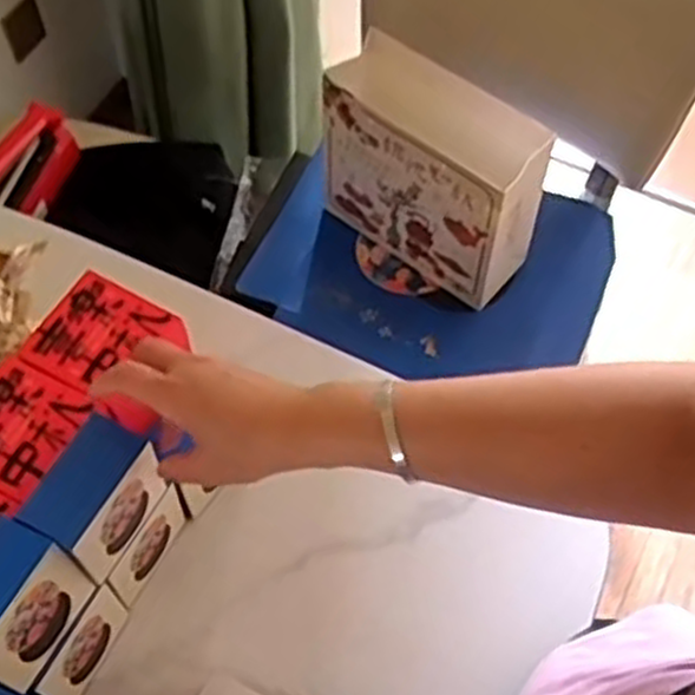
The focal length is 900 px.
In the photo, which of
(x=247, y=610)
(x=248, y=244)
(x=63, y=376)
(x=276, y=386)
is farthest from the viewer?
(x=248, y=244)

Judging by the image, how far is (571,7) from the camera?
1.110 meters

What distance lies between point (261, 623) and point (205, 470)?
0.230 m

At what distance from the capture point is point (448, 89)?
1.049 metres

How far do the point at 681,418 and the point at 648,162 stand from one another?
34.77 inches

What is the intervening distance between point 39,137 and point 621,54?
2.475 ft

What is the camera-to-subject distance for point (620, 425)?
43.7 cm

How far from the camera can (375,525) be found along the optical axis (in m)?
0.732

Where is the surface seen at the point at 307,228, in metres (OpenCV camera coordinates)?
(-0.054, -0.153, 1.217)

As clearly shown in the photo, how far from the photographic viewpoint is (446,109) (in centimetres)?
105.6

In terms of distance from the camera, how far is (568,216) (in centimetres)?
118.5

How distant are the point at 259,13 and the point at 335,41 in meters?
0.137

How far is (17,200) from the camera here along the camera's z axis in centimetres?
125.7

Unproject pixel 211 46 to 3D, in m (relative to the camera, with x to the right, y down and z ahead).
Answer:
(-0.226, -0.488, 1.540)

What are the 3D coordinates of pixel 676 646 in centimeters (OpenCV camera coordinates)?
(21.3, 19.5, 57.1)

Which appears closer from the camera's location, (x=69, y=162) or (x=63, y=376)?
(x=63, y=376)

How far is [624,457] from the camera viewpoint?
1.423 feet

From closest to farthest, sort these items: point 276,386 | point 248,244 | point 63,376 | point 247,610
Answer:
point 276,386 < point 63,376 < point 247,610 < point 248,244

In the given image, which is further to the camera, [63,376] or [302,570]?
[302,570]

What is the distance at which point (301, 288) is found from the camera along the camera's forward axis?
3.788 ft

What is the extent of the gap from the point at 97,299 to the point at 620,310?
1213mm

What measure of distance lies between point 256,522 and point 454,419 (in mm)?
297

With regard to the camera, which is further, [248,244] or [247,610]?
[248,244]
